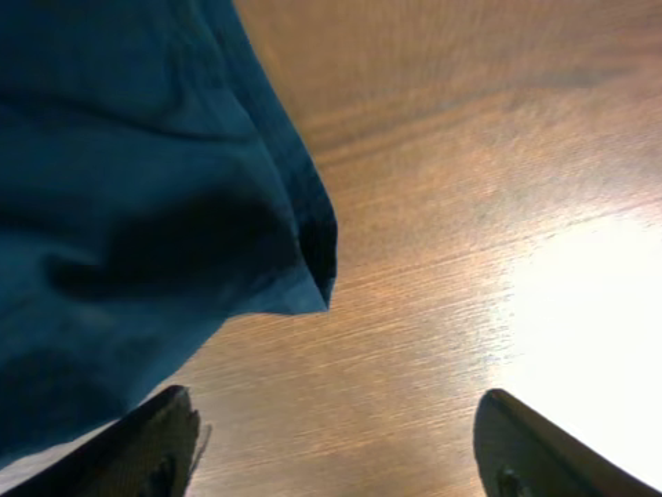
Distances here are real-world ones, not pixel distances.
measured distance the spot at pixel (385, 296) to the spot at pixel (191, 156) = 14.0 cm.
point-to-point distance the spot at pixel (64, 57)–the spot at pixel (337, 95) = 15.3 cm.
range to the spot at pixel (64, 57) = 24.6 cm.
